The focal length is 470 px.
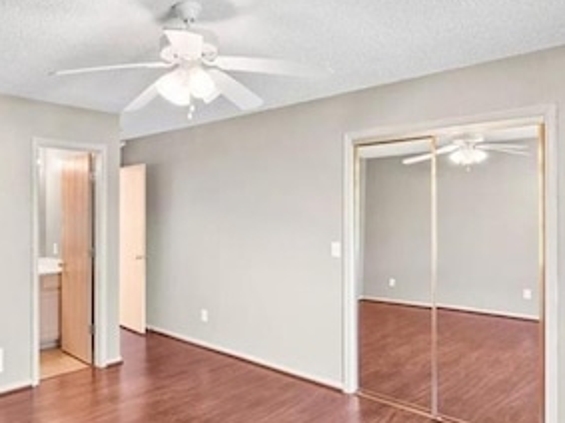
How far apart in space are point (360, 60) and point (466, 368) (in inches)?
98.3

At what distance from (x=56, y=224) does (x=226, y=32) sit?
391 cm

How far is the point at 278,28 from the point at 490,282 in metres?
2.34

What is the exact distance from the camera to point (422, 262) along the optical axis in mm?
3924

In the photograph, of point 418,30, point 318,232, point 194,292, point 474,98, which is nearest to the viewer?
point 418,30

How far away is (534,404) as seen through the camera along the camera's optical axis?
3591mm

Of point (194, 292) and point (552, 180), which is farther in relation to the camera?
point (194, 292)

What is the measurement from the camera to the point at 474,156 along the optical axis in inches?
144

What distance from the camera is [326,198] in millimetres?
4220

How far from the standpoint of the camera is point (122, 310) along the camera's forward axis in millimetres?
5781

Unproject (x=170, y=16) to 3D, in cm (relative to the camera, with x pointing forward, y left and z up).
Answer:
(235, 60, 99)

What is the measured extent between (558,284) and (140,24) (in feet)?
9.56

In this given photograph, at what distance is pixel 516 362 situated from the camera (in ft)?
12.2

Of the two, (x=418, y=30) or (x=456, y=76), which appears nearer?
(x=418, y=30)

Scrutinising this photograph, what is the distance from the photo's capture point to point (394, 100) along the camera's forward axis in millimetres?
3914

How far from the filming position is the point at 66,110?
3.97m

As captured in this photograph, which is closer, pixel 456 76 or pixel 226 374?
pixel 456 76

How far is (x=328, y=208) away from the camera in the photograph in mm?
4206

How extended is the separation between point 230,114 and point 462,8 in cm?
257

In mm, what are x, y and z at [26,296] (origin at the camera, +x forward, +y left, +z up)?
(3659, 2221, -735)

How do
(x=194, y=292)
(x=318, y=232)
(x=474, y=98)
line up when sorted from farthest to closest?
(x=194, y=292) → (x=318, y=232) → (x=474, y=98)

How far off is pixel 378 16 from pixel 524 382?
8.89 feet

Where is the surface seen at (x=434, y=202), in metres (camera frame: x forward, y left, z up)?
(3.79, -1.05, 0.06)
